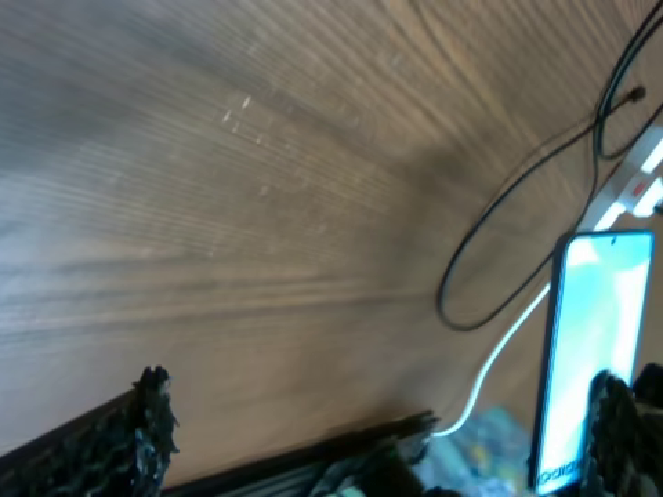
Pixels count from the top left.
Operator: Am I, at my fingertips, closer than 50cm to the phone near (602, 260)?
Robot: yes
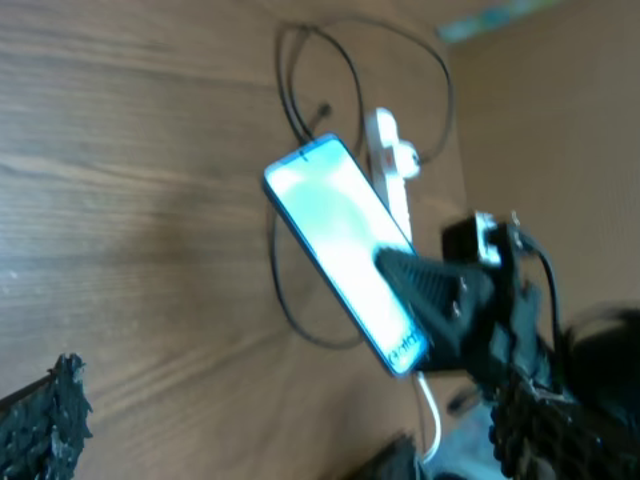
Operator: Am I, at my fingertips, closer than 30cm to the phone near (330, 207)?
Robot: yes
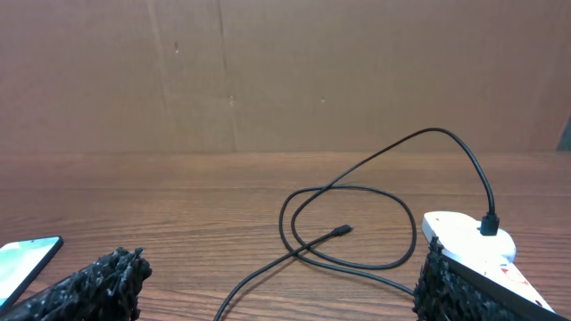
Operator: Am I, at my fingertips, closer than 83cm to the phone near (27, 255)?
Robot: yes
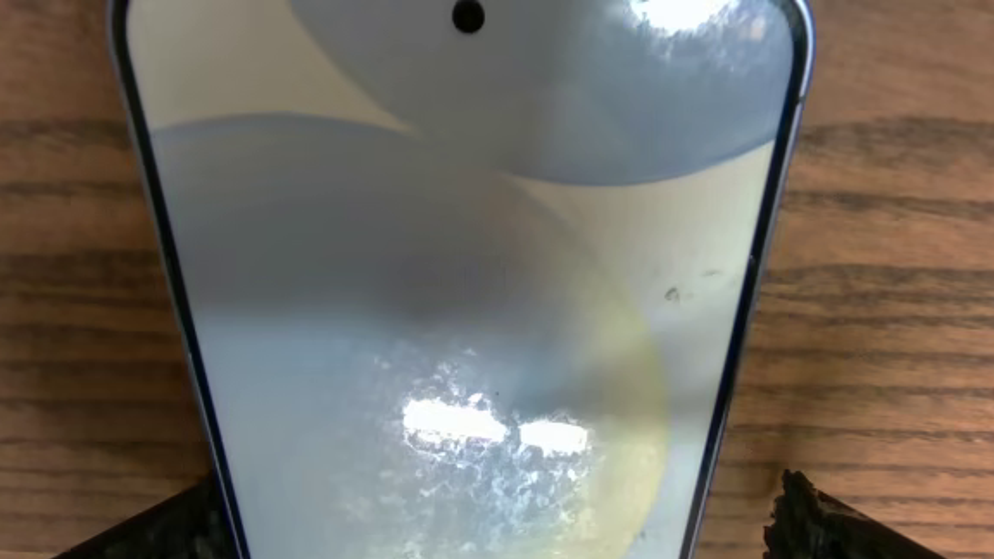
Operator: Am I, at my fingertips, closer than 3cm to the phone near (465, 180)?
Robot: no
